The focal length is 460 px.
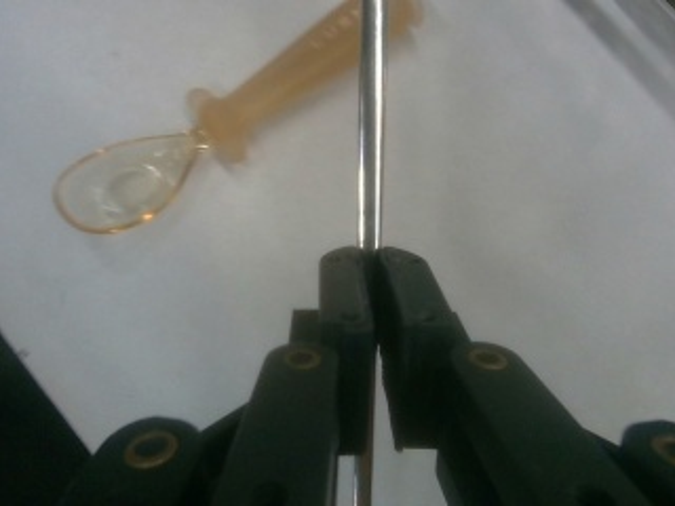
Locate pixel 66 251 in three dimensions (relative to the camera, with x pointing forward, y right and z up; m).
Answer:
(0.153, -0.092, 0.000)

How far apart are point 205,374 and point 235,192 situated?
61 millimetres

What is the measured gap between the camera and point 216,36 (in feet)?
0.518

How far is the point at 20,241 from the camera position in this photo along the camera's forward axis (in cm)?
15.4

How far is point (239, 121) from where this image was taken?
6.04 inches

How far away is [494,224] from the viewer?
15.3 cm

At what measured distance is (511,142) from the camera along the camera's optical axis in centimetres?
15.5

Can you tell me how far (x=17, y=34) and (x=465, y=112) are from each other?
0.521 feet

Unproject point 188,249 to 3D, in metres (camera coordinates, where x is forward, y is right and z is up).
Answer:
(0.153, -0.050, 0.001)

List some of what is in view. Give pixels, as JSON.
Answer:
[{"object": "thin metal chopstick", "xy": [368, 127]}]

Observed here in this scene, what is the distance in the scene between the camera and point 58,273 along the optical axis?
6.01 inches

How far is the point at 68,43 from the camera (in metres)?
0.158

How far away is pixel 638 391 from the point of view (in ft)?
0.491

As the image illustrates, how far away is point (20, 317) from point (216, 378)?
2.75 inches

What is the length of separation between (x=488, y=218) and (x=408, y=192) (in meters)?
0.028
